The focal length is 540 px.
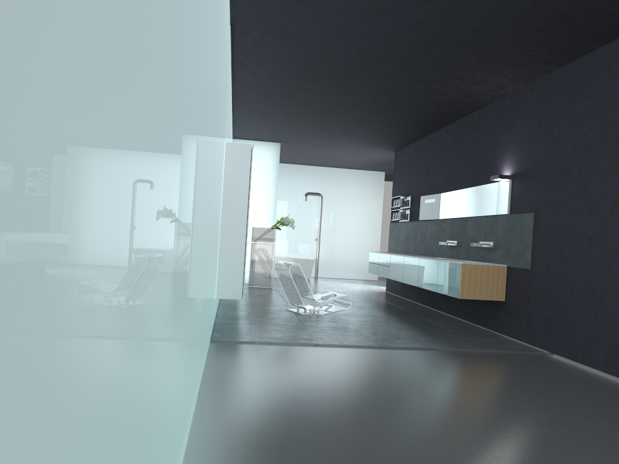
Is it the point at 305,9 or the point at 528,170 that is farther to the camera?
the point at 528,170

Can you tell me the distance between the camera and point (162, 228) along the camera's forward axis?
1.55m

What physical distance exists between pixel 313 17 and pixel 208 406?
4.37m

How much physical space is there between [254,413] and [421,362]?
2653 mm

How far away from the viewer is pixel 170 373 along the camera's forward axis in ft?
6.58

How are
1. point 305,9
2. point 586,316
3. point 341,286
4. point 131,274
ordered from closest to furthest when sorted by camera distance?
point 131,274 < point 305,9 < point 586,316 < point 341,286

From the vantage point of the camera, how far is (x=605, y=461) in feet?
11.2

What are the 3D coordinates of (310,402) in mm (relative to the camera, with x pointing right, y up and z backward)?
(7, -1268, -4273)

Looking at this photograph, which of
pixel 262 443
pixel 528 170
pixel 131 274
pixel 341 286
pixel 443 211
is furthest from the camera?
pixel 341 286

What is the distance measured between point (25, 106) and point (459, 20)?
617 centimetres

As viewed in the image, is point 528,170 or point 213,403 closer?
point 213,403

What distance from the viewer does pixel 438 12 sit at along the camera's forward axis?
5.73m

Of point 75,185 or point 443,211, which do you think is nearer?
point 75,185

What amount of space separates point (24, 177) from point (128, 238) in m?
0.54

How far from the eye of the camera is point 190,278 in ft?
8.93

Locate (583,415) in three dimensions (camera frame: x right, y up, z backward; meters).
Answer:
(2.25, -1.41, -4.40)

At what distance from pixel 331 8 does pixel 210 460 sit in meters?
4.73

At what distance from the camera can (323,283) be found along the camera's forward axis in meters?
15.9

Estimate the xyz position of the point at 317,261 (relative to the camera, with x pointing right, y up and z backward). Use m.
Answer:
(0.27, -0.57, -17.44)

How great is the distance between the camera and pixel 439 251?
35.8 ft

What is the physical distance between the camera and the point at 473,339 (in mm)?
7705

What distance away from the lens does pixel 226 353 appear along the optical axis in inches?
229

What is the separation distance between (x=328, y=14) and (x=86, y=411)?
19.3 feet
